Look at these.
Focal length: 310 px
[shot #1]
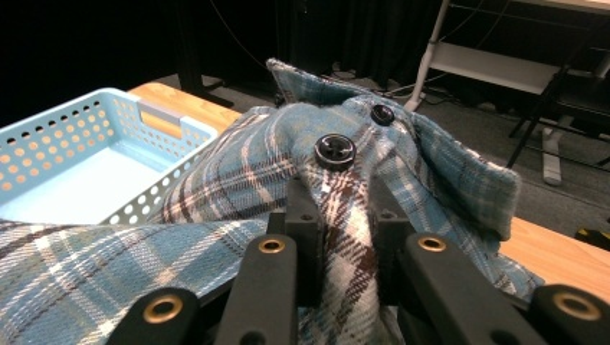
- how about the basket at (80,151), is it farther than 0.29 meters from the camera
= yes
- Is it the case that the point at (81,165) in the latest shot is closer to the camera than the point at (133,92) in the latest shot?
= yes
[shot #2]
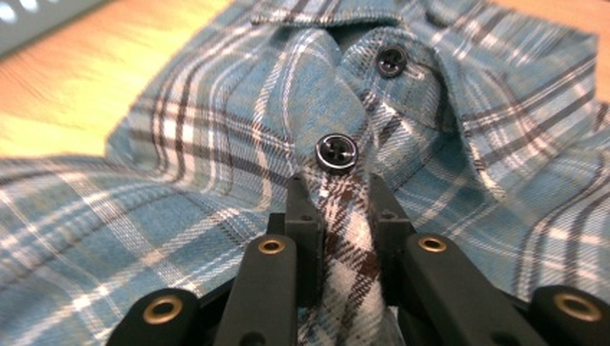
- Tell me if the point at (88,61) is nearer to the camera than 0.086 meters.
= no
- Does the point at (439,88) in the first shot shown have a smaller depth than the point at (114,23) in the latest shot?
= no
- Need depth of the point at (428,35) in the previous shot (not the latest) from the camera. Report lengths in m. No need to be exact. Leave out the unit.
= 1.9
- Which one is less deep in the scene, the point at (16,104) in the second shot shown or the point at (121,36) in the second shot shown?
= point at (16,104) in the second shot shown
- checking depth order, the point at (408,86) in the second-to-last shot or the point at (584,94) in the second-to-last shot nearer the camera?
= point at (584,94) in the second-to-last shot
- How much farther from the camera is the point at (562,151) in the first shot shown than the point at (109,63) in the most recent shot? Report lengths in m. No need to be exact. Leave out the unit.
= 1.4
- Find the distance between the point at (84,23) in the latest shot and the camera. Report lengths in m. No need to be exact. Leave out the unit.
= 0.2
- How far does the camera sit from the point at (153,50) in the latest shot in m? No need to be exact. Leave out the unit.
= 0.2
